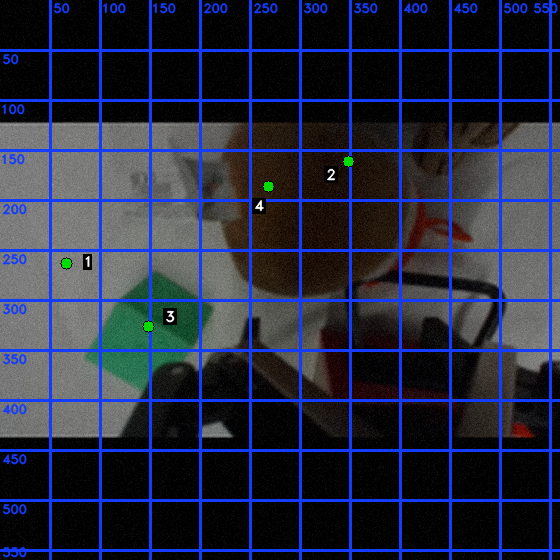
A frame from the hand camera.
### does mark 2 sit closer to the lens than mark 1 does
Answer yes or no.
Yes.

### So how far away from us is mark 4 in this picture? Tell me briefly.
The z-distance from the camera to mark 4 is 141 mm.

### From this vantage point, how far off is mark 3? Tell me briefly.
Mark 3 is at a depth of 195 mm.

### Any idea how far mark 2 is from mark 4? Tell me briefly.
In the real scene, mark 2 and mark 4 are separated by 39 mm, point to point.

